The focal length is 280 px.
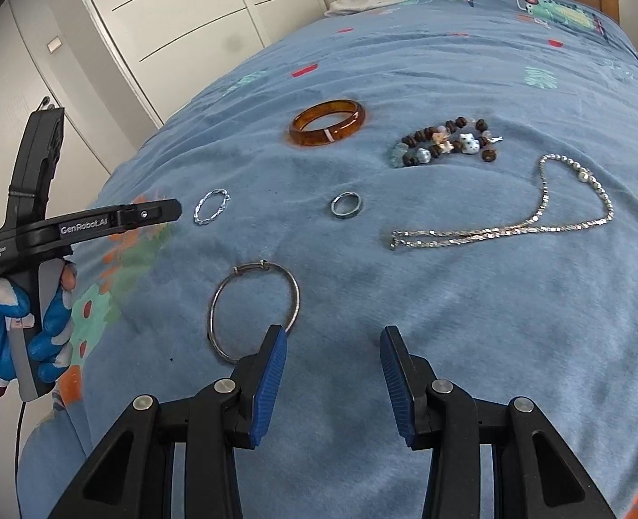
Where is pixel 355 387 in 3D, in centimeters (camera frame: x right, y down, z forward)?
(1.6, 5.9, 11.8)

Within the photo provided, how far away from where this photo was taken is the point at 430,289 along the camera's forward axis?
128 mm

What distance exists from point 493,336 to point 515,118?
0.196m

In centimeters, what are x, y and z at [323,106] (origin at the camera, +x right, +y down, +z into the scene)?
(0.3, -16.1, 26.6)

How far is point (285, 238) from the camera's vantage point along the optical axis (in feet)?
0.614

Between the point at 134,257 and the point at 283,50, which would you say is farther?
the point at 283,50

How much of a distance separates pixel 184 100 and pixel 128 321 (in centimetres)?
113.9

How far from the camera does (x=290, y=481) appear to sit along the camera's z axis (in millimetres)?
101

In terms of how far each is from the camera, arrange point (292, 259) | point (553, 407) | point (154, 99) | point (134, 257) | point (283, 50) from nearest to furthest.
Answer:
point (553, 407) → point (292, 259) → point (134, 257) → point (283, 50) → point (154, 99)

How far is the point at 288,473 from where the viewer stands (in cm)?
10.4

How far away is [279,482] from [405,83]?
35.5cm

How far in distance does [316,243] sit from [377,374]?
0.289 feet

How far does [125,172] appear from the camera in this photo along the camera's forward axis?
497 millimetres

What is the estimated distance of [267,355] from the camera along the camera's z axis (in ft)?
0.323

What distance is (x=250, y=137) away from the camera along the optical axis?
27.9 centimetres

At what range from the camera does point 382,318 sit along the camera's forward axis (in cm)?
13.1

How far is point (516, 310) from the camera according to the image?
10.5 centimetres

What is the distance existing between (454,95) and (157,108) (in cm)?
113.6

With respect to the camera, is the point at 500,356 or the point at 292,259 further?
the point at 292,259

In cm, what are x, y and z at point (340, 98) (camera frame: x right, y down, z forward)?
(2.2, -17.6, 27.1)

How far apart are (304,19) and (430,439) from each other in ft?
6.463

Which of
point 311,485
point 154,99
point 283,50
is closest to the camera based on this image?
point 311,485
